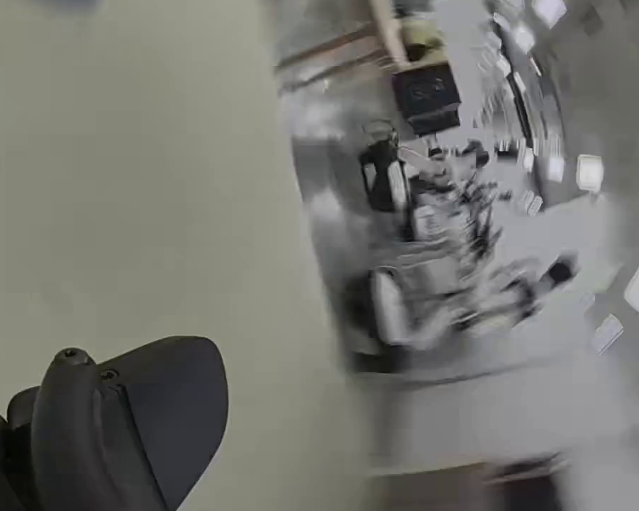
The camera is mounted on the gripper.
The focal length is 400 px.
From the viewpoint of this photo, the point at column 262, row 271 is 34in away.
The scene depth at the point at column 437, row 358 is 139in.
The estimated depth of the point at column 241, row 142 from the camera is 31in.
When the point at column 437, row 455 and the point at column 126, row 102 are compared by distance to the camera, the closer is the point at column 126, row 102.
The real-world distance between the point at column 241, row 142 and the point at column 262, row 271 is approximately 10in.
Along the camera's viewing axis, the point at column 203, row 125 is 26in out.
